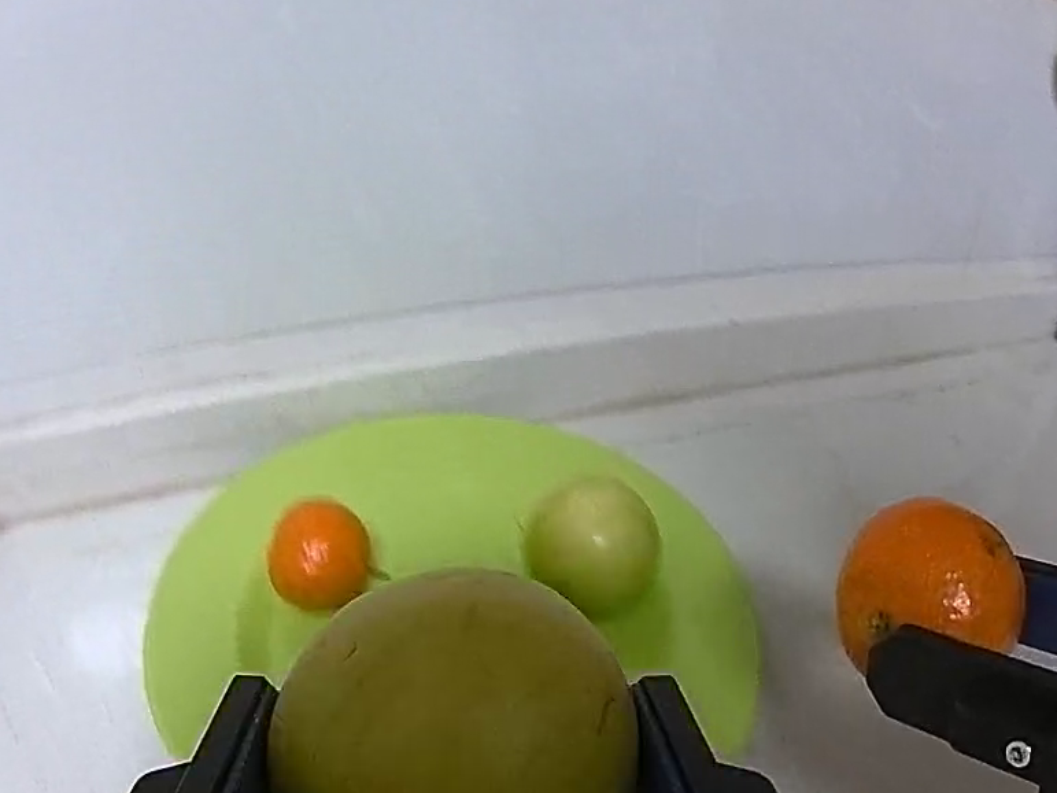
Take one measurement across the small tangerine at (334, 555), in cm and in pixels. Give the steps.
Physical size ≈ 3.7 cm
Opposite edges: (266, 555), (372, 555)
Size in the image = 372 − 266 = 106 px
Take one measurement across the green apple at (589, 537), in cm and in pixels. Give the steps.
Physical size ≈ 5.0 cm
Opposite edges: (540, 503), (652, 582)
Size in the image = √((652 − 540)² + (582 − 503)²) = 137 px
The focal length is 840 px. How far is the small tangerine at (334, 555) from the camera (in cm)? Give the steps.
Distance from the camera = focal length × physical size / size in the image = 840 × 3.7 / 106 = 29.3 cm
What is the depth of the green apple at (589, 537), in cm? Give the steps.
Distance from the camera = focal length × physical size / size in the image = 840 × 5.0 / 137 = 30.7 cm
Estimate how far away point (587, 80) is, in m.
0.314
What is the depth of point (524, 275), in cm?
36.9
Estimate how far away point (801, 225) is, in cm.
39.5
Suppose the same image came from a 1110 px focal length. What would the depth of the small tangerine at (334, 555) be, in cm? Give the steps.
Distance from the camera = focal length × physical size / size in the image = 1110 × 3.7 / 106 = 38.7 cm
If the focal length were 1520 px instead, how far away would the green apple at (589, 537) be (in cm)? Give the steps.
Distance from the camera = focal length × physical size / size in the image = 1520 × 5.0 / 137 = 55.5 cm
